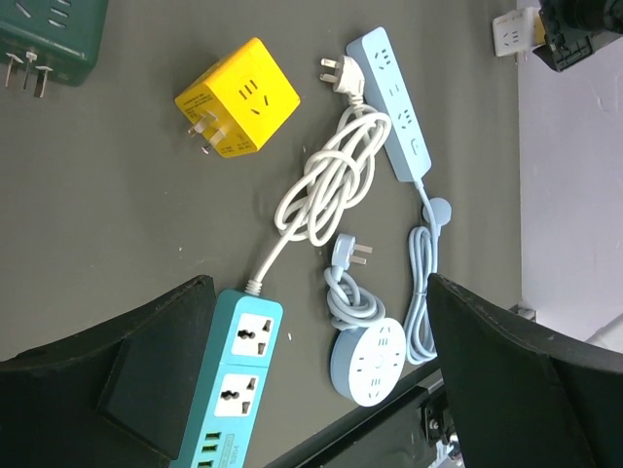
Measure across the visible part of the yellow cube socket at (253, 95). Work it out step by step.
Physical span ≈ 8.2 cm
Edge pixels: (197, 133), (284, 75)
Apparent span = √((284 - 197)² + (133 - 75)²) = 105 px
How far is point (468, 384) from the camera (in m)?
0.105
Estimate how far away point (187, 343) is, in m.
0.121
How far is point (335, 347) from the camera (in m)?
0.409
